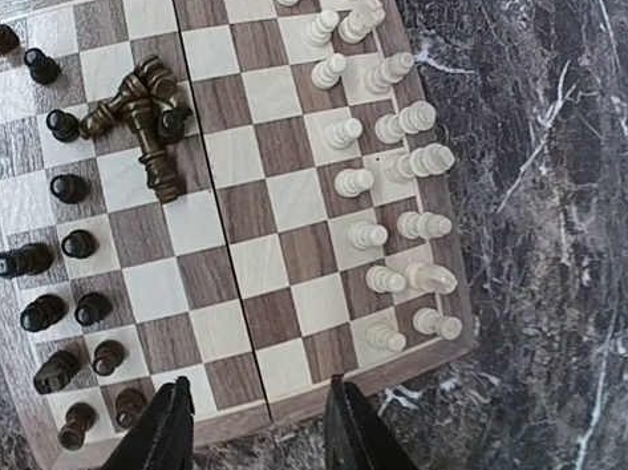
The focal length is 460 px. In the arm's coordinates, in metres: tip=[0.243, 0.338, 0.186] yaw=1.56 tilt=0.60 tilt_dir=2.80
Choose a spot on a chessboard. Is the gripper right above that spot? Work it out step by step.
Chessboard: at (235, 287)
Going straight down, the gripper lands at: (200, 300)
Offset right in the picture ≈ 0.019 m
Offset up in the picture ≈ 0.007 m
Picture right, in the arm's axes = (cos(yaw), sin(yaw)) = (cos(1.56), sin(1.56)) = (0.011, 1.000)
Picture up, in the arm's axes = (-sin(yaw), cos(yaw)) = (-1.000, 0.011)
Move = offset right × picture right + offset up × picture up = 0.019 × (0.011, 1.000) + 0.007 × (-1.000, 0.011) = (-0.007, 0.019) m
New position = tip + move = (0.243, 0.338) + (-0.007, 0.019) = (0.236, 0.357) m
Distance to move = √((-0.007)² + 0.019²) = 0.02025 m
Lined up (within 0.02 m)? 0.02025 ≥ 0.02, so no
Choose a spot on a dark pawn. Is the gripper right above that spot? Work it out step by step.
Dark pawn: at (44, 68)
Going straight down, the gripper lands at: (200, 300)
Offset right in the picture ≈ -0.086 m
Offset up in the picture ≈ 0.120 m
Picture right, in the arm's axes = (cos(yaw), sin(yaw)) = (cos(1.56), sin(1.56)) = (0.011, 1.000)
Picture up, in the arm's axes = (-sin(yaw), cos(yaw)) = (-1.000, 0.011)
Move = offset right × picture right + offset up × picture up = -0.086 × (0.011, 1.000) + 0.120 × (-1.000, 0.011) = (-0.121, -0.085) m
New position = tip + move = (0.243, 0.338) + (-0.121, -0.085) = (0.122, 0.253) m
Distance to move = √((-0.121)² + (-0.085)²) = 0.148 m
Lined up (within 0.02 m)? 0.148 ≥ 0.02, so no
